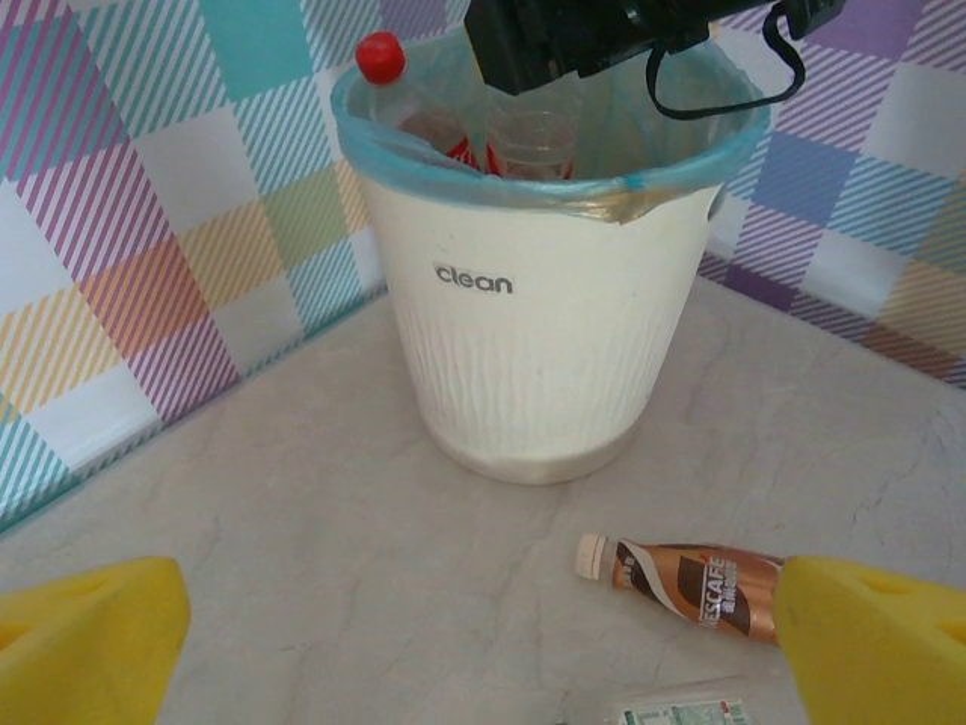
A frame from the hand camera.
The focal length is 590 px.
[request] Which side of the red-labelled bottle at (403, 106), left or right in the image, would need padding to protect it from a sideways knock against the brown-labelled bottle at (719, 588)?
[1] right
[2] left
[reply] 1
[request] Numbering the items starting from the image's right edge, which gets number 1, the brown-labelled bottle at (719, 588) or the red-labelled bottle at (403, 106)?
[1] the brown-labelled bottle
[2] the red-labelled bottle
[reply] 1
